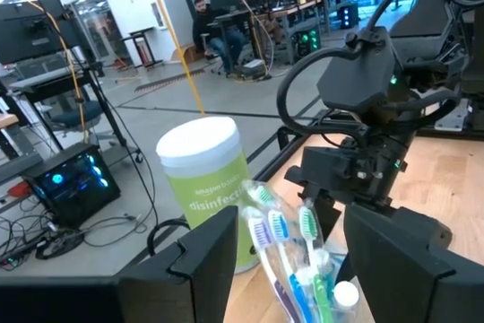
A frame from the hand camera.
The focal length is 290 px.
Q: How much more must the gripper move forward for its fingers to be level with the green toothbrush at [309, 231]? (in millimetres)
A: Looks like 138 millimetres.
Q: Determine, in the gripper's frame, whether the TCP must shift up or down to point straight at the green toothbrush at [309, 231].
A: The gripper should go down.
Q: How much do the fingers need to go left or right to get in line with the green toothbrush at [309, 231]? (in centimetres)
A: From here, 3.3 centimetres to the right.
